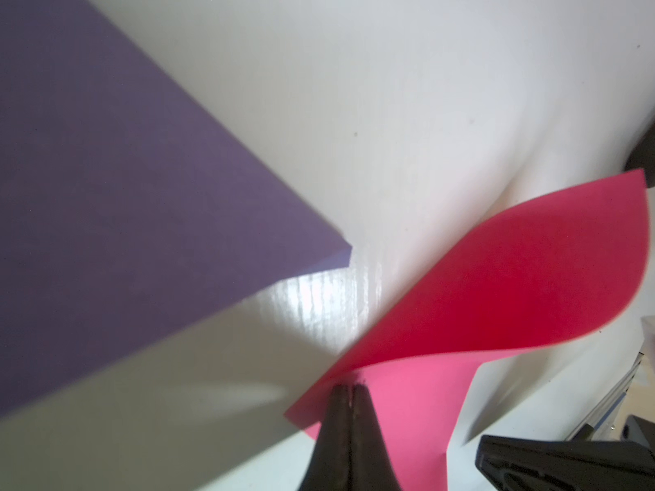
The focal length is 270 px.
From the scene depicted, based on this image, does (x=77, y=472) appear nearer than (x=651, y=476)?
Yes

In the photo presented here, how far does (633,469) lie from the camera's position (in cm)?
13.1

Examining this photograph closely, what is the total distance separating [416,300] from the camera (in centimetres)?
9.8

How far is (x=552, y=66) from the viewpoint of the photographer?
0.299 ft

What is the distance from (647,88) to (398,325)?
18.6 centimetres

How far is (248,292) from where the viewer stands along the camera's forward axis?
72 mm

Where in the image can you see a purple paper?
[85, 190]

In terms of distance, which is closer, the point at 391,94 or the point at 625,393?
the point at 391,94

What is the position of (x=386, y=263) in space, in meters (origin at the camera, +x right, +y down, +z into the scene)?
(0.020, 0.006, 0.089)

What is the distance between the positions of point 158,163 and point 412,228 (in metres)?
0.069

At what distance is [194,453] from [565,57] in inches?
6.80

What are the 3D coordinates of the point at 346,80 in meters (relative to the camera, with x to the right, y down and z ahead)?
(0.005, -0.035, 0.062)

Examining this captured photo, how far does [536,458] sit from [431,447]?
0.213ft

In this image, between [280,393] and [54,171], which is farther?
[280,393]

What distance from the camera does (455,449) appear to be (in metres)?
0.169

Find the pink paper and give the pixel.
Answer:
(511, 276)

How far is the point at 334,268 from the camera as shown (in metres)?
0.081

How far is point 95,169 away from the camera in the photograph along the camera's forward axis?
50 mm

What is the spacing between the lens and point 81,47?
4.6 centimetres
